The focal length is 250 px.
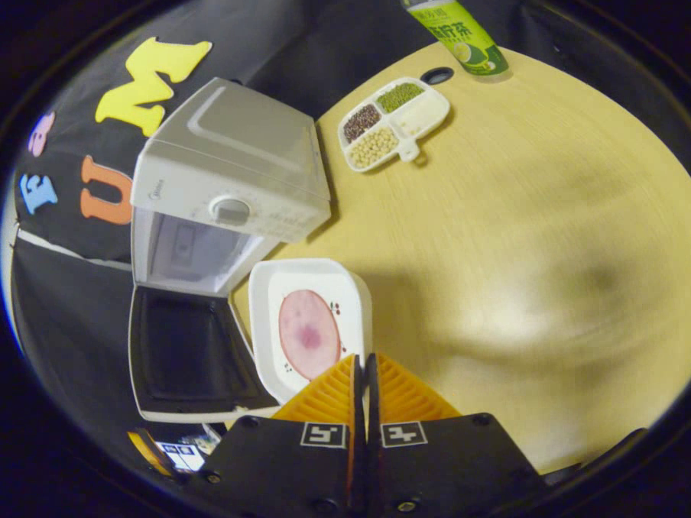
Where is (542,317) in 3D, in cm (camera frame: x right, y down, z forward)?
(14.0, 4.8, 12.9)

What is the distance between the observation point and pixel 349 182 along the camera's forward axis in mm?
309

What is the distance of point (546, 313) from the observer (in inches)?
4.99

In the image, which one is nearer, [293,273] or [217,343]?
[293,273]

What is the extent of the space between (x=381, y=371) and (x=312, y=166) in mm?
302

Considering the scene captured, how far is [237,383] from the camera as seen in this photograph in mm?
416

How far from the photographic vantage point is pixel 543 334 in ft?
0.407

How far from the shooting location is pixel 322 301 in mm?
194

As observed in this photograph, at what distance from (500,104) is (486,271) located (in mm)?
206

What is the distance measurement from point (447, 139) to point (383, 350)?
0.255 m

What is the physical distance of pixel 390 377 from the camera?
0.370 feet

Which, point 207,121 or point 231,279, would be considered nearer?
point 207,121

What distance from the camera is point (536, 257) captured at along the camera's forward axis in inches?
5.56

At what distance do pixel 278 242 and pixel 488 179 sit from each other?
318mm

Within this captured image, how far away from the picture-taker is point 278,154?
276mm

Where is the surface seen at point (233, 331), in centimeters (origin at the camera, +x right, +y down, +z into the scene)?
(-25.0, 18.2, 48.4)

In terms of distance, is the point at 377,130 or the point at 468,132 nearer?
the point at 468,132

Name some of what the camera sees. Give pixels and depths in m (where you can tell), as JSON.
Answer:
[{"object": "microwave door", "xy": [186, 358], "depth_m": 0.389}, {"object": "wooden table", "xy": [516, 232], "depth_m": 0.157}, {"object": "white plate", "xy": [270, 286], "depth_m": 0.254}, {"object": "green bottle", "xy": [457, 30]}]
